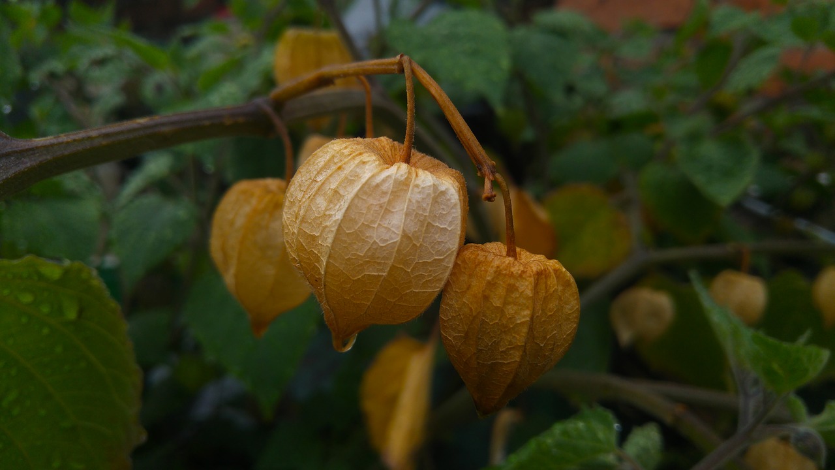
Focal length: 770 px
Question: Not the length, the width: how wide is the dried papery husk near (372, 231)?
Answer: About 0.031 m

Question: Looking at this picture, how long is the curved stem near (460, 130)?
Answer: About 0.027 m

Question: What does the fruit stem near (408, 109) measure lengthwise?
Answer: About 0.019 m

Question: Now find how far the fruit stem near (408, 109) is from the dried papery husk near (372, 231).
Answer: About 0.024 m

